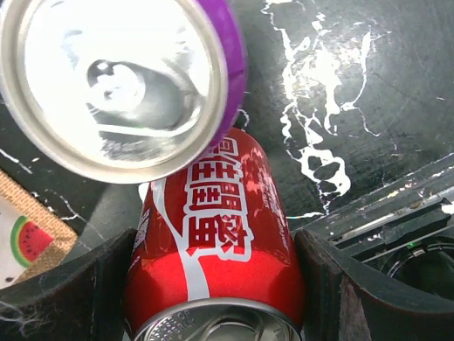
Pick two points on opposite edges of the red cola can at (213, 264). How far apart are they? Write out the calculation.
Actual size ≈ 5.7 cm
Opposite edges: (127, 278), (294, 253)
Size in pixels = √((294 − 127)² + (278 − 253)²) = 169 px
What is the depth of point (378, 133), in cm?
21.1
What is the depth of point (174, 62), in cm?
8.4
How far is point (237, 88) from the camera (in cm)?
9.4
